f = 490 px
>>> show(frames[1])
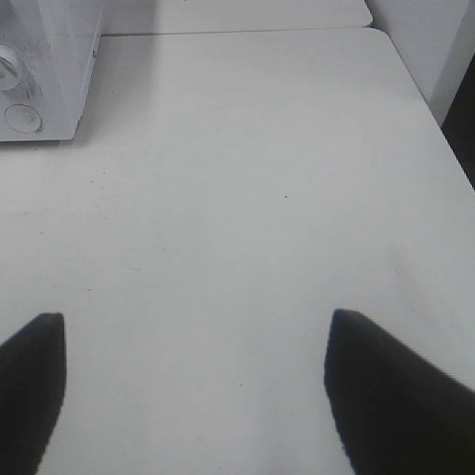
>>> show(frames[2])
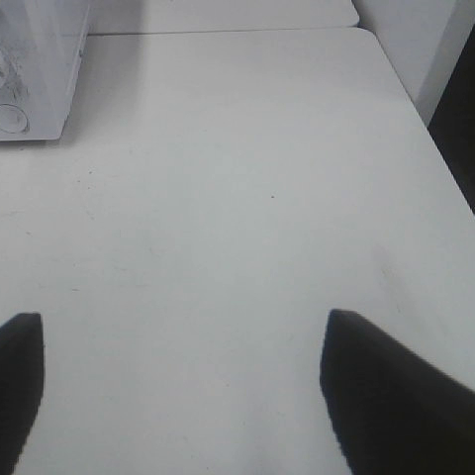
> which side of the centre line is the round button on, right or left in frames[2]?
Left
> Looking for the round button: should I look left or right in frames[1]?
Left
